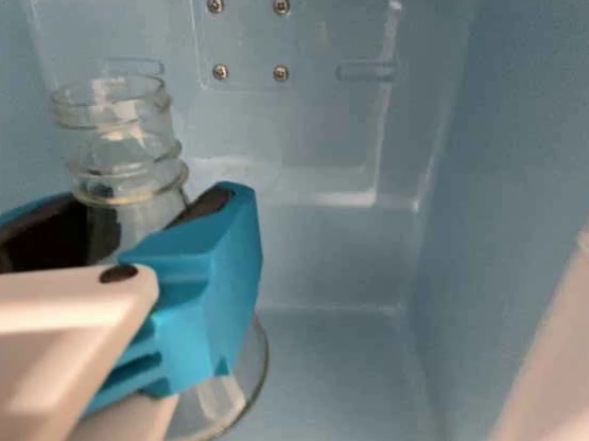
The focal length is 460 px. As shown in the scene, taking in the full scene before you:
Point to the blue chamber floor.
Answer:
[365, 341]

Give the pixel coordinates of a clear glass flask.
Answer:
(116,140)

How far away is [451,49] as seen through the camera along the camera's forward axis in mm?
191

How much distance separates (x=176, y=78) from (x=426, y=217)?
130 millimetres

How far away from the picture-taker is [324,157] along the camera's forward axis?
0.217m

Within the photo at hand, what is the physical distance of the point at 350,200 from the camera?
8.80 inches

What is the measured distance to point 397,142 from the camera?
0.212m

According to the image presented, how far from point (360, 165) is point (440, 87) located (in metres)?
0.047

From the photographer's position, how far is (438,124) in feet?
0.676

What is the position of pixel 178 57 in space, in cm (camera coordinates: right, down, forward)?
(-5.0, -7.0, 19.9)

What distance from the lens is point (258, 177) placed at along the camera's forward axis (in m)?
0.223

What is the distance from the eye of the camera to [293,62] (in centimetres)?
19.8

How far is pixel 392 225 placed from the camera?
22.6 centimetres

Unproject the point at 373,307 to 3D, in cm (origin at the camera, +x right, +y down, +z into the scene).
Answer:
(4.2, 4.7, 24.9)
